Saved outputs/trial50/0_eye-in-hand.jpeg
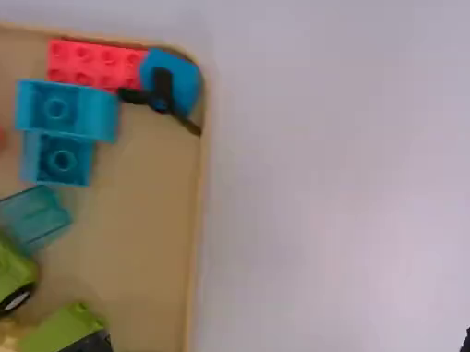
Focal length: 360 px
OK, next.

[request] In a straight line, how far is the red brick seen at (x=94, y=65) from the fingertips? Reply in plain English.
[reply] I estimate 23.2 centimetres.
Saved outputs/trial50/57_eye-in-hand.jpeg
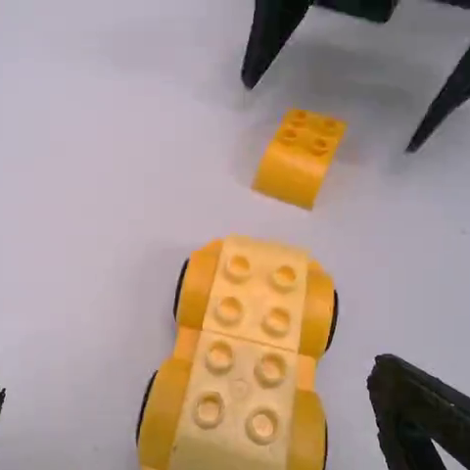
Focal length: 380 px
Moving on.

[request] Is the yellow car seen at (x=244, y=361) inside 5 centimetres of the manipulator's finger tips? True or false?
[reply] True.
